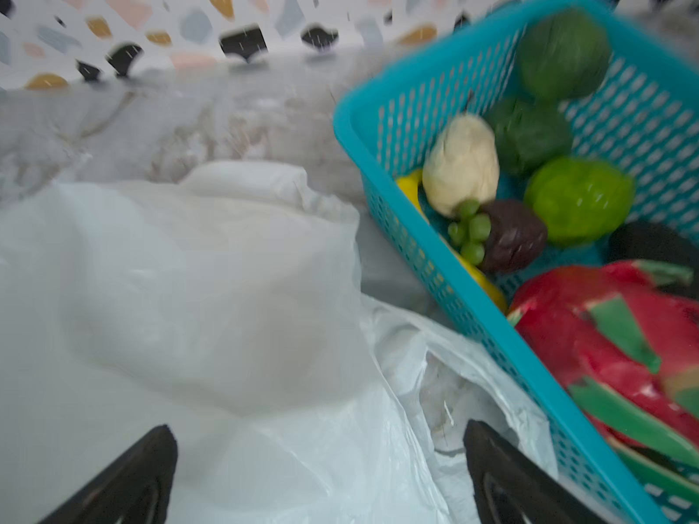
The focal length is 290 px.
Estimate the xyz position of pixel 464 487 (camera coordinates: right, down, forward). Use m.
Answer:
(0.085, 0.159, 0.224)

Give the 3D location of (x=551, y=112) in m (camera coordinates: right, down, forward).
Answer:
(0.173, -0.120, 0.280)

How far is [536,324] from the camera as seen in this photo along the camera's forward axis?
8.07 inches

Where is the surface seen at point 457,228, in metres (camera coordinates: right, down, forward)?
(0.088, -0.025, 0.257)

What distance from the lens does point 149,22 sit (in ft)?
1.108

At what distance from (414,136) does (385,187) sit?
0.368 feet

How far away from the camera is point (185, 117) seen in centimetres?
33.6

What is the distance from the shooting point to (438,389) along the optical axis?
25.3 centimetres

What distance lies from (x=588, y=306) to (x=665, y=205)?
187 millimetres

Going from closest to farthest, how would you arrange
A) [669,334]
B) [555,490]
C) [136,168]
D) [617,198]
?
[555,490]
[669,334]
[617,198]
[136,168]

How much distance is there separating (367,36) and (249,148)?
0.774 ft

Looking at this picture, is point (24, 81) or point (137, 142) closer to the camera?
point (137, 142)

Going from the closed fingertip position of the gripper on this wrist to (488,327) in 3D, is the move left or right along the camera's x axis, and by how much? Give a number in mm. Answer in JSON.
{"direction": "right", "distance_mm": 85}

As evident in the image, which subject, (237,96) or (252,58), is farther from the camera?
(252,58)

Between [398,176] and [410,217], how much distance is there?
0.129m

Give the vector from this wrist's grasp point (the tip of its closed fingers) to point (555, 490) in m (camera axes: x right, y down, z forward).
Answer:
(0.056, -0.008, -0.023)

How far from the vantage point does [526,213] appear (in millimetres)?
250

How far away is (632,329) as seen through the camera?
17.0 centimetres

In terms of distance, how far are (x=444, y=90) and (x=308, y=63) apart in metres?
0.211

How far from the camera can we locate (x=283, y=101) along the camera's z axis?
0.355m

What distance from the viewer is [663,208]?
0.953ft

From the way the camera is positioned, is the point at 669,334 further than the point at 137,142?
No

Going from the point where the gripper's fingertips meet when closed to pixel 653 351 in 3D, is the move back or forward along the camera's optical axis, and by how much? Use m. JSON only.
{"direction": "forward", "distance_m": 0.072}

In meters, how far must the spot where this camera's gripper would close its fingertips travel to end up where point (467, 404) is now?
0.200

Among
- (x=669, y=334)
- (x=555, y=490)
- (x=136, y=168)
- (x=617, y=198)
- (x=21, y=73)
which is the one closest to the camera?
(x=555, y=490)

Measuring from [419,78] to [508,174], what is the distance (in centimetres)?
13.4

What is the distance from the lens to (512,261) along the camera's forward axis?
250 millimetres
